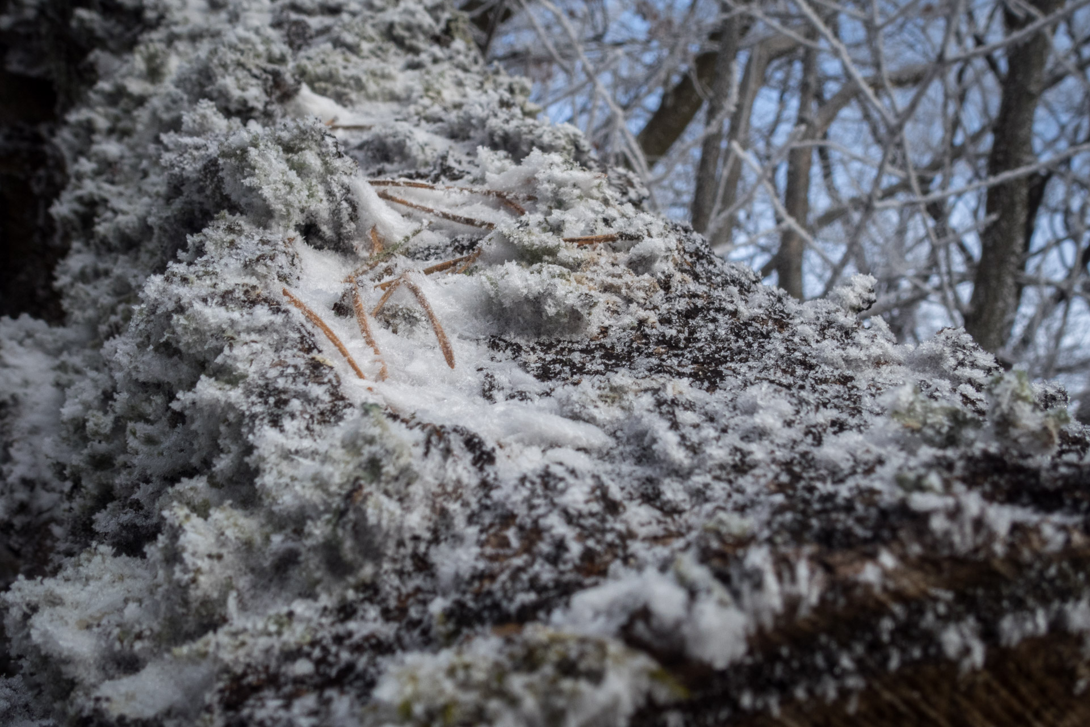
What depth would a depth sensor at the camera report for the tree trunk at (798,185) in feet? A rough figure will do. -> About 14 ft from the camera.
